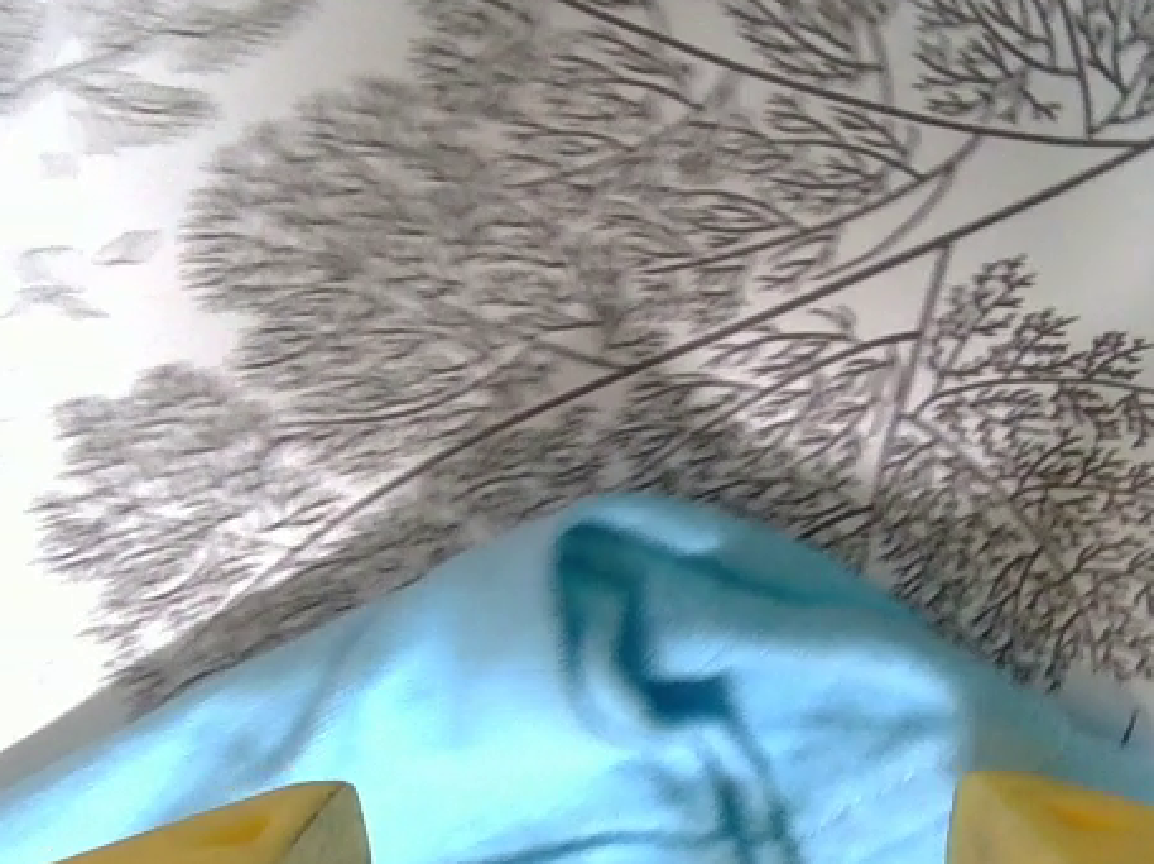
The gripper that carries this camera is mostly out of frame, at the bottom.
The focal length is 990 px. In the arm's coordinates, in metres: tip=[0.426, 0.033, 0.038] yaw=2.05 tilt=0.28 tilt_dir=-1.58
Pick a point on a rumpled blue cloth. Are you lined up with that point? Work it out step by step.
Rumpled blue cloth: at (665, 802)
Spot straight below the gripper: (691, 729)
Error right in the image ≈ -0.003 m
Error up in the image ≈ -0.011 m
Image right, in the arm's axes = (cos(yaw), sin(yaw)) = (cos(2.05), sin(2.05)) = (-0.461, 0.887)
Image up, in the arm's axes = (-sin(yaw), cos(yaw)) = (-0.887, -0.461)
Move = error right × image right + error up × image up = -0.003 × (-0.461, 0.887) + (-0.011) × (-0.887, -0.461) = (0.011, 0.002) m
New position = tip + move = (0.426, 0.033) + (0.011, 0.002) = (0.437, 0.035) m
Length of the move = √(0.011² + 0.002²) = 0.011 m
Lined up (within 0.02 m)? 0.011 < 0.02, so yes
